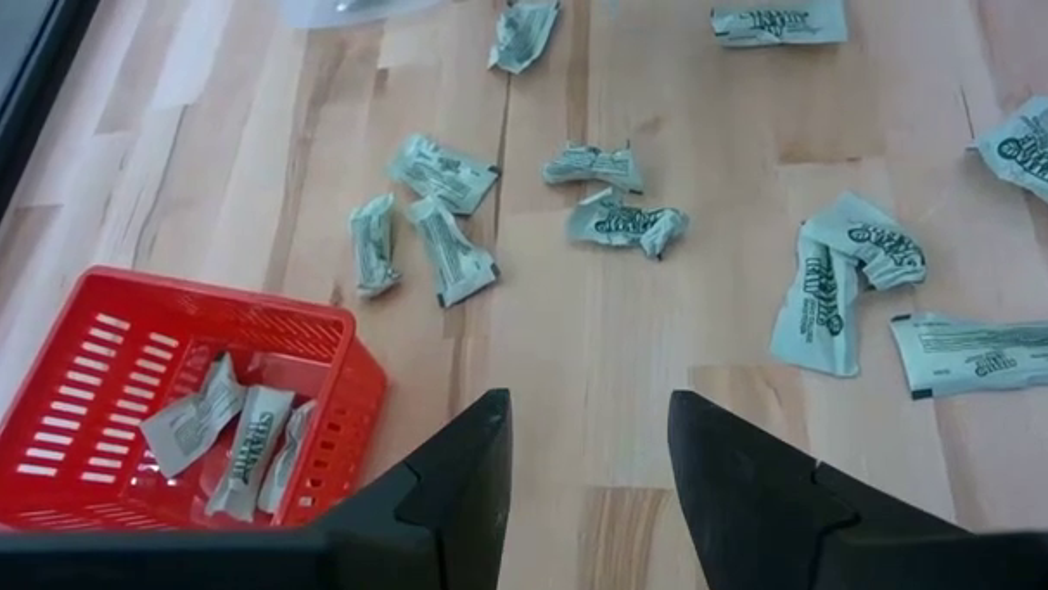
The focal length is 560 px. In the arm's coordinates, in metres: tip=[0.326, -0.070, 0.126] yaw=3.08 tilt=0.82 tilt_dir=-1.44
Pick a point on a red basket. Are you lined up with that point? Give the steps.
Red basket: at (87, 362)
Spot straight below the gripper: (629, 500)
Offset right in the picture ≈ -0.241 m
Offset up in the picture ≈ 0.061 m
Picture right, in the arm's axes = (cos(yaw), sin(yaw)) = (cos(3.08), sin(3.08)) = (-0.998, 0.062)
Picture up, in the arm's axes = (-sin(yaw), cos(yaw)) = (-0.062, -0.998)
Move = offset right × picture right + offset up × picture up = -0.241 × (-0.998, 0.062) + 0.061 × (-0.062, -0.998) = (0.237, -0.076) m
Goal = tip + move = (0.326, -0.070) + (0.237, -0.076) = (0.563, -0.146) m
Length of the move = √(0.237² + (-0.076)²) = 0.249 m
Lined up (within 0.02 m)? 0.249 ≥ 0.02, so no
